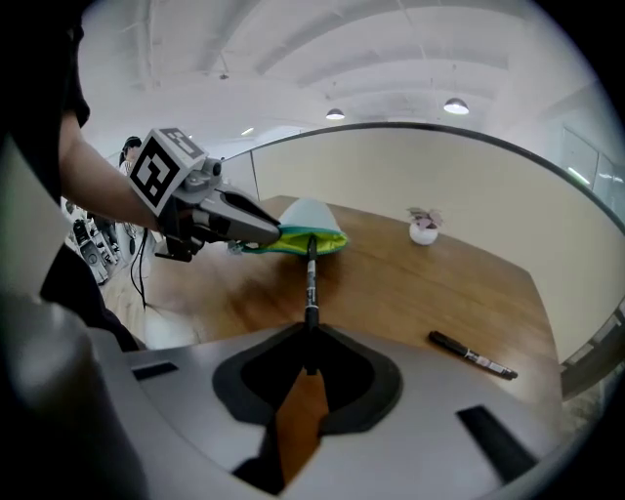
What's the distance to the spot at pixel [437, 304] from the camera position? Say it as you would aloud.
six inches

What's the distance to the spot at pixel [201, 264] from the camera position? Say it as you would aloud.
eleven inches

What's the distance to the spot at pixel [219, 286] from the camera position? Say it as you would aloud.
eight inches

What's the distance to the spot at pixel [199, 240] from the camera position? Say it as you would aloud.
seven inches

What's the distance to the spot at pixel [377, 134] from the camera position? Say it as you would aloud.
thirteen inches

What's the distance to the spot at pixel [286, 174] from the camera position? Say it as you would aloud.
twenty-six inches

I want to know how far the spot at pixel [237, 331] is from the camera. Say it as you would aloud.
six inches

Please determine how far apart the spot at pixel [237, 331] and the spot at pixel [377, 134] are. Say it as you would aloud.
twenty-one inches

